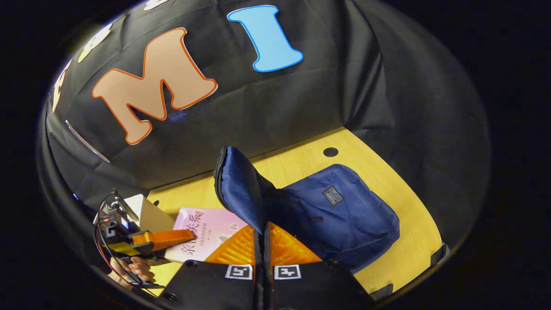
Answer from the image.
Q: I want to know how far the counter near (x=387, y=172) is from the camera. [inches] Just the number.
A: 13.5
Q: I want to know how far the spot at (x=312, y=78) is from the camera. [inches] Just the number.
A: 15.1
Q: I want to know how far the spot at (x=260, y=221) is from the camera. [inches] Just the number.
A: 4.8
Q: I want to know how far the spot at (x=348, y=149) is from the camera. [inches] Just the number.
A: 18.4
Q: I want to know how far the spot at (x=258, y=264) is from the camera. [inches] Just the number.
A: 2.8
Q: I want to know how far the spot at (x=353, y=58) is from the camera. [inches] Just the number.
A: 14.0
